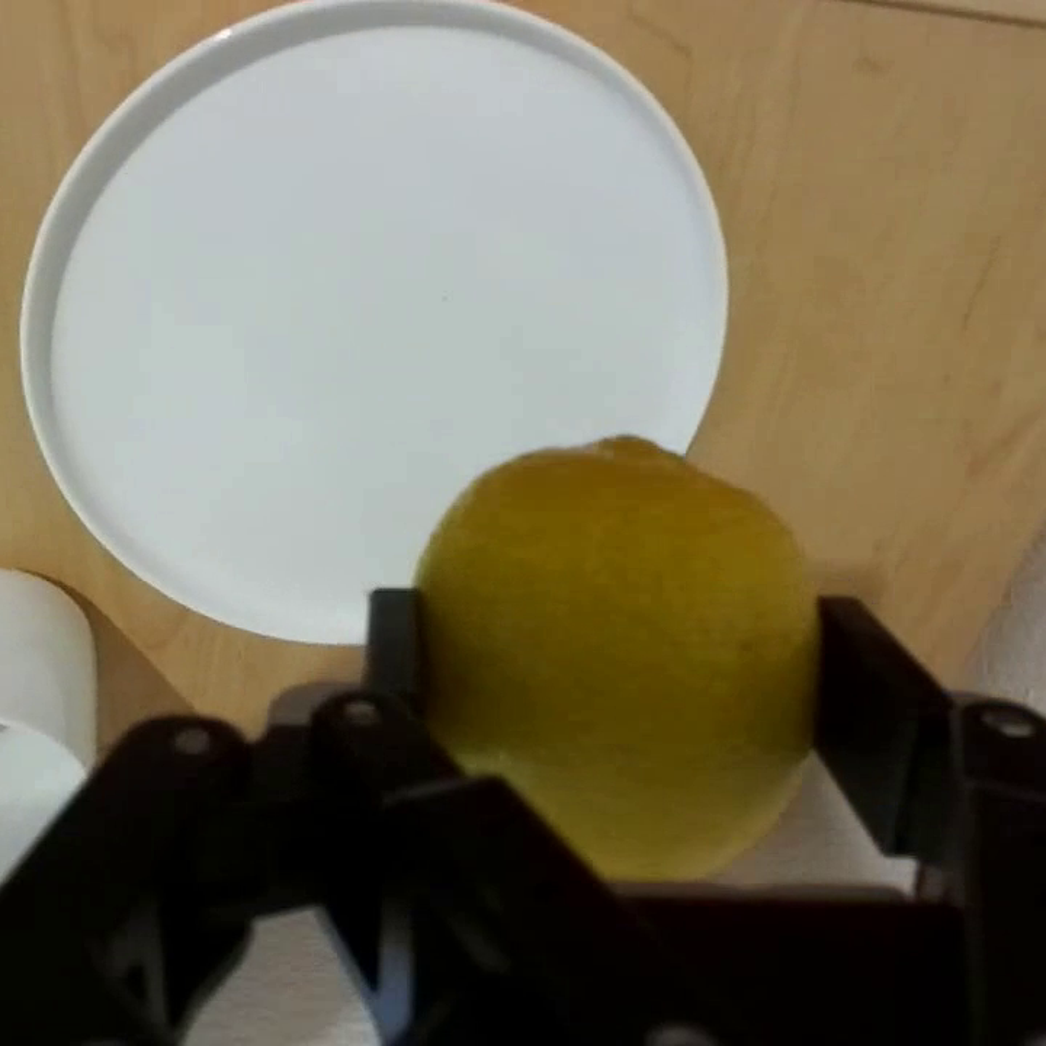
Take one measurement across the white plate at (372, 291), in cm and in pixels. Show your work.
True span ≈ 25.2 cm
Edges: (54, 475), (665, 114)
Apparent span = √((665 − 54)² + (475 − 114)²) = 710 px
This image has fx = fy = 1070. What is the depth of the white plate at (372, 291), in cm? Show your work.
Distance from the camera = focal length × true span ÷ apparent span = 1070 × 25.2 ÷ 710 = 38.0 cm
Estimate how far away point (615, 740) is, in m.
0.143
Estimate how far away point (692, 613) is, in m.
0.145
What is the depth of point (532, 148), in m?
0.368
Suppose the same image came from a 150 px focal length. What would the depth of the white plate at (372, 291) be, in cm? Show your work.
Distance from the camera = focal length × true span ÷ apparent span = 150 × 25.2 ÷ 710 = 5.3 cm
